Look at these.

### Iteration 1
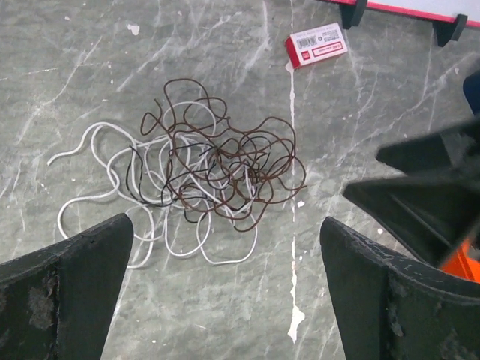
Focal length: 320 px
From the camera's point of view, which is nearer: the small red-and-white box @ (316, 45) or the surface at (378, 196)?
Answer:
The surface at (378, 196).
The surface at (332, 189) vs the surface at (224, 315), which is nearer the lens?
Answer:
The surface at (224, 315).
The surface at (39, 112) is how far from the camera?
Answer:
302 mm.

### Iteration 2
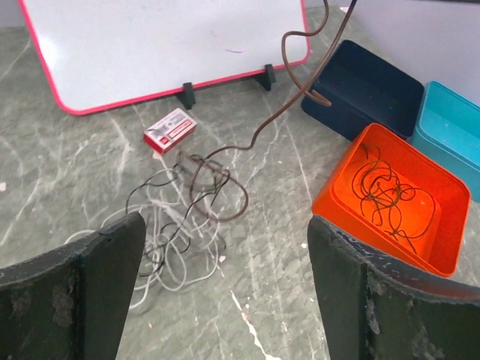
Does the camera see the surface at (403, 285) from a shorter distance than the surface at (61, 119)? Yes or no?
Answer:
Yes.
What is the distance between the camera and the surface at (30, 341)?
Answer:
67 mm.
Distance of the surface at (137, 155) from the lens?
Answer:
423 mm.
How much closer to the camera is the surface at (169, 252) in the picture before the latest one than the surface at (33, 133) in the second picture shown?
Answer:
75 mm.
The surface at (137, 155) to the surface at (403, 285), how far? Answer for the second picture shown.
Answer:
396 mm.
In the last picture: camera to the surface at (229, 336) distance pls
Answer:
339 mm.
